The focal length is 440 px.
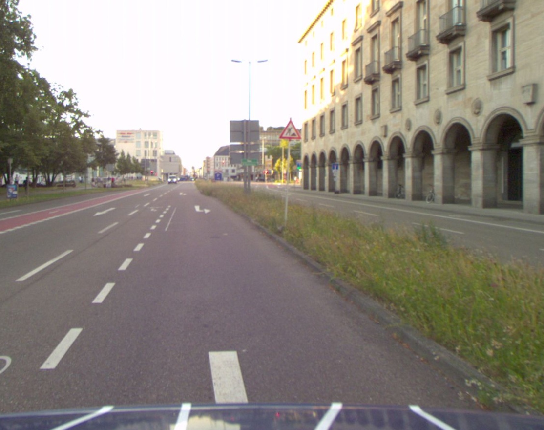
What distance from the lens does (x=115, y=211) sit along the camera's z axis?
68.9 ft

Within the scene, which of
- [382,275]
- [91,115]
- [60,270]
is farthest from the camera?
[91,115]

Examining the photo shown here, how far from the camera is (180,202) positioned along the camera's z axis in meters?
27.5

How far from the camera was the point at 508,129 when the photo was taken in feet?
92.7

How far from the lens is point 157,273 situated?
24.9 ft

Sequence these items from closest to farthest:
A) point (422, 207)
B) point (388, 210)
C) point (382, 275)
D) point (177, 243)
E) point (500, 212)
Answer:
point (382, 275), point (177, 243), point (500, 212), point (388, 210), point (422, 207)

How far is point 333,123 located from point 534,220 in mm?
30699

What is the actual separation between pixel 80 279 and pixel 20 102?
3695 cm

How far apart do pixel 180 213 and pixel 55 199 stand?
18.5 metres

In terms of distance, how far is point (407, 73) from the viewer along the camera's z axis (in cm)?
3217

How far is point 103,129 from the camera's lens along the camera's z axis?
61129 mm

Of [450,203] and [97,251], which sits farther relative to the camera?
[450,203]

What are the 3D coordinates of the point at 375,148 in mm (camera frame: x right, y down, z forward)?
(7955, -5604, 38569)

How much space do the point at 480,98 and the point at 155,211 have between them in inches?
688

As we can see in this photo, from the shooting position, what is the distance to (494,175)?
2485 cm

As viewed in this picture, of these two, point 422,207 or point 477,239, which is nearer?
point 477,239

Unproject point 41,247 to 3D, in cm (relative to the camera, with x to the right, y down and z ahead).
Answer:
(-590, 84, 1045)

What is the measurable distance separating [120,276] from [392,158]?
30475mm

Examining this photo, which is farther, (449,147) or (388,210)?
(449,147)

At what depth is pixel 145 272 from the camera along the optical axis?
301 inches

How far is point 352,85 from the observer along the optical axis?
42240 mm

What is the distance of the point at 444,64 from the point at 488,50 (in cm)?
391

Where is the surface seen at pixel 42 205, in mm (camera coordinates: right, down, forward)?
(-14565, -507, 25712)
